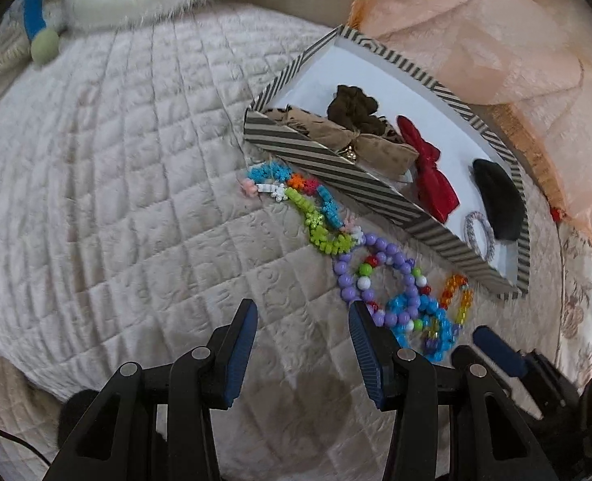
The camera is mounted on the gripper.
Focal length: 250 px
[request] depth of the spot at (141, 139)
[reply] Roughly 6.5 in
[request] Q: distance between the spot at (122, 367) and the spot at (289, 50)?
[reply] Roughly 13.1 in
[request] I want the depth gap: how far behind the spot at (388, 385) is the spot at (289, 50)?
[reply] Roughly 7.0 in
